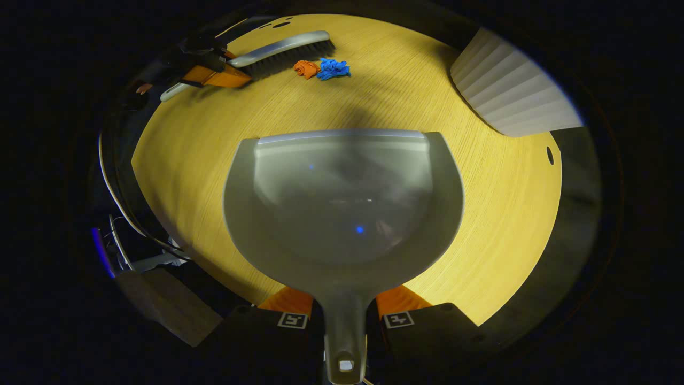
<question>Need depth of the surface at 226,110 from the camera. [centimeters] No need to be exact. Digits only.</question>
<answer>19</answer>
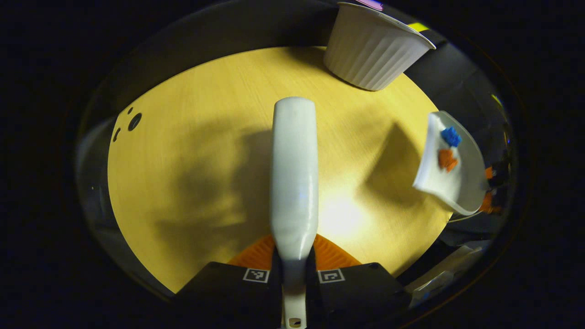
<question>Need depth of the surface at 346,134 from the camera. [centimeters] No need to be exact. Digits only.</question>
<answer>21</answer>
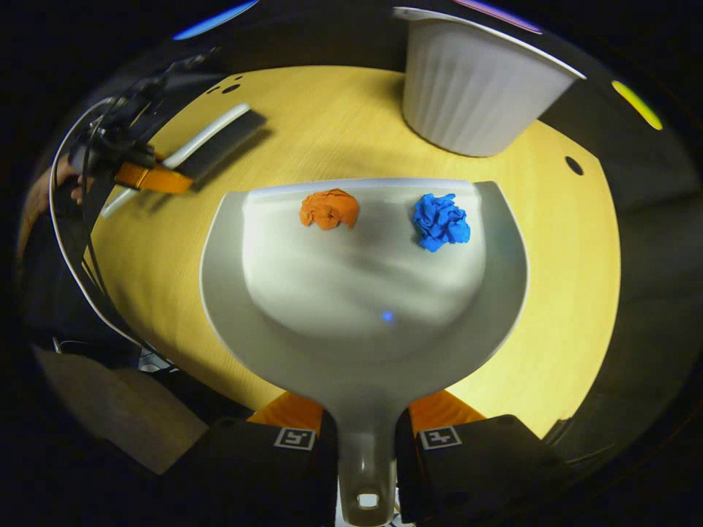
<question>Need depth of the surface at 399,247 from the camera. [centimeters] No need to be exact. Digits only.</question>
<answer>17</answer>
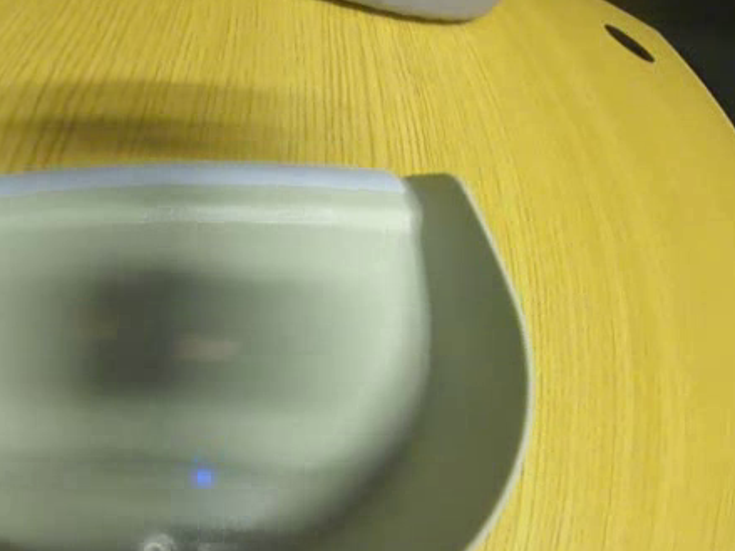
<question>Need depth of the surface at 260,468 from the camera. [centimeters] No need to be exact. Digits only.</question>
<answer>14</answer>
